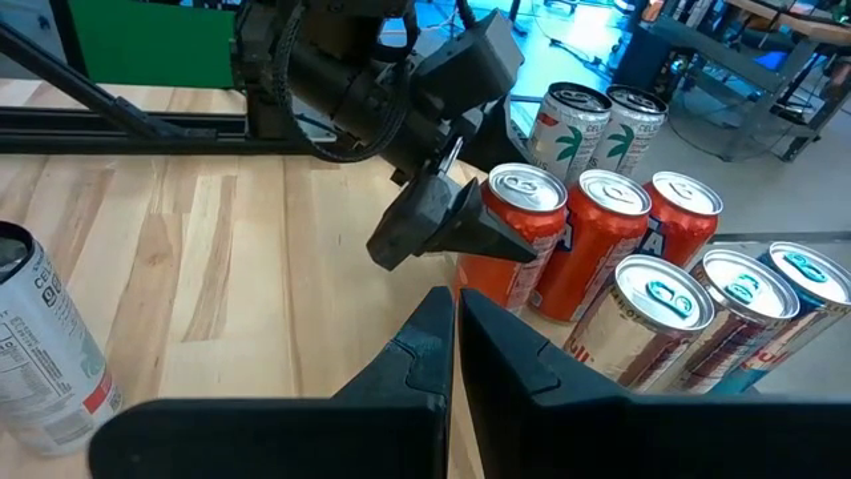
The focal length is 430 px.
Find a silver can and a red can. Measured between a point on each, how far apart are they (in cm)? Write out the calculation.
Silver can: pixel (572, 119), depth ≈ 34.4 cm
Red can: pixel (524, 193), depth ≈ 29.5 cm
Difference in the image plane ≈ 8.2 cm
Depth difference = 34.4 - 29.5 = 4.9 cm
Total distance = √(difference in the image plane² + depth difference²) = √(8.2² + 4.9²) = 9.6 cm
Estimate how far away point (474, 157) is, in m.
0.335
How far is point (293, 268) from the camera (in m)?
0.431
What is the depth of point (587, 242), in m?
0.314
